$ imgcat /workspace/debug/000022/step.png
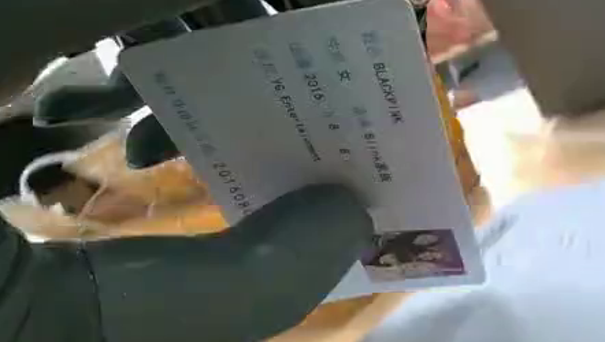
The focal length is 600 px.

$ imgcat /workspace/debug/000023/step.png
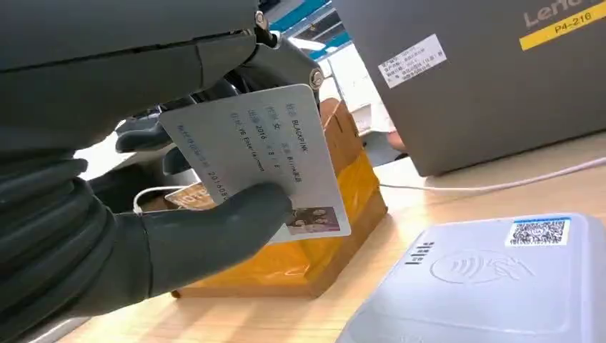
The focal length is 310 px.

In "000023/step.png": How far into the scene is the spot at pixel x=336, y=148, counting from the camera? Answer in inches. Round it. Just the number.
11
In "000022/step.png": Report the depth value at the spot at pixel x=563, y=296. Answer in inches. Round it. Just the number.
5
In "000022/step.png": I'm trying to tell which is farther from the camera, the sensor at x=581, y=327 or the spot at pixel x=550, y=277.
spot at pixel x=550, y=277
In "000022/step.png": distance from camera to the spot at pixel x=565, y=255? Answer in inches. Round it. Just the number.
6
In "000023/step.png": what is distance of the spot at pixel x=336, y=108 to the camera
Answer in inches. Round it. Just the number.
12
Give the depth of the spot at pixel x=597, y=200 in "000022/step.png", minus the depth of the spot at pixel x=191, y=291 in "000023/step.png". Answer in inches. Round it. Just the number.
-6
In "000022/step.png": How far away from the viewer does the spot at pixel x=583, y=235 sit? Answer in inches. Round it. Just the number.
6
